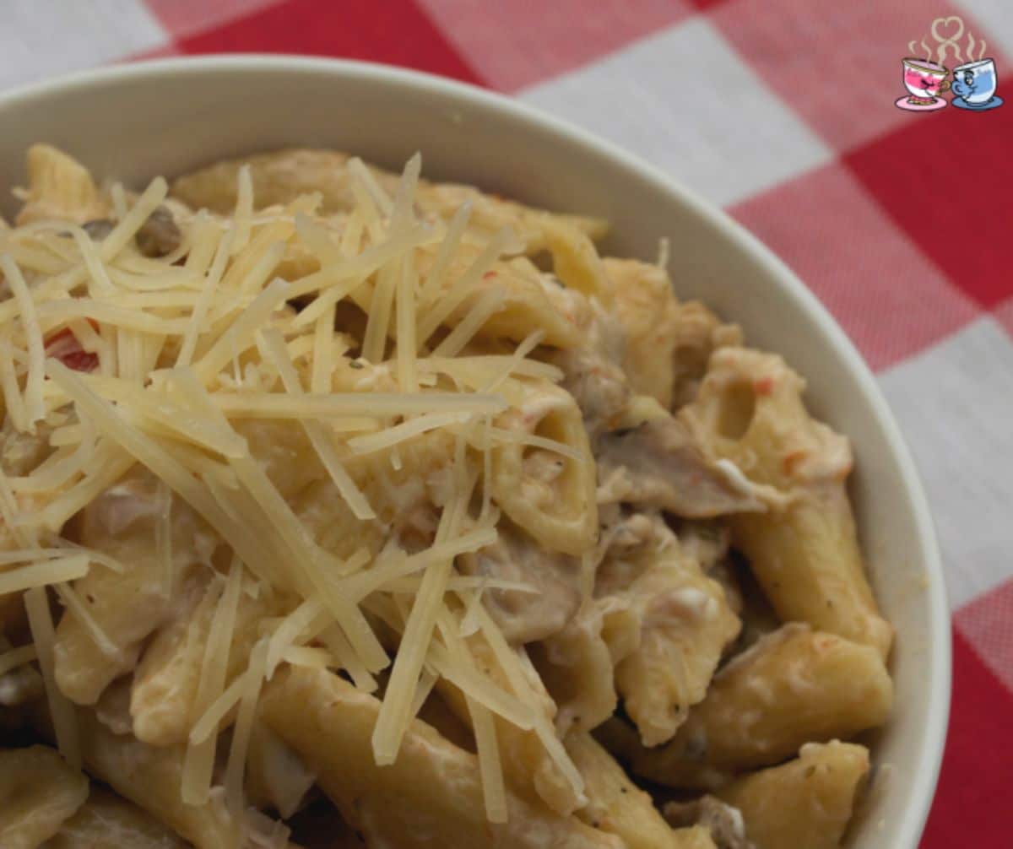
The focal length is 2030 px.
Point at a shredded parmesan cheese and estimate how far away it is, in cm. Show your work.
Position in the image: (49, 676)
Edge pixels: (32, 589), (77, 769)
Size in pixels = sqrt((77 - 32)^2 + (769 - 589)^2) = 186 px
Real size: about 2.1 cm
Distance = focal length * real size / size in pixels = 2030 * 2.1 / 186 = 22.9 cm
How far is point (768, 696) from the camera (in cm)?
25.2
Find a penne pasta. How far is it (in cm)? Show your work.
Position in the image: (769, 709)
Edge pixels: (631, 768), (880, 661)
Size in pixels = sqrt((880 - 631)^2 + (768 - 661)^2) = 271 px
Real size: about 3.4 cm
Distance = focal length * real size / size in pixels = 2030 * 3.4 / 271 = 25.5 cm
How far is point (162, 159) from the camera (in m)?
0.293
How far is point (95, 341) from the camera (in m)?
0.234
